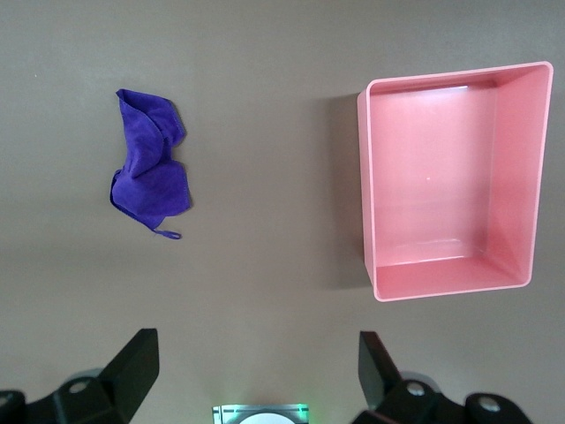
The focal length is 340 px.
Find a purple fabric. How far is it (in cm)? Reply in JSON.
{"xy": [150, 187], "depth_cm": 50.9}
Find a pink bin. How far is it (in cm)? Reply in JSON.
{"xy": [452, 141], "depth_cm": 55.4}
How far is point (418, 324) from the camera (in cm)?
65.0
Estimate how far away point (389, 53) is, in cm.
51.7
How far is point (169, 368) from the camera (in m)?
0.67
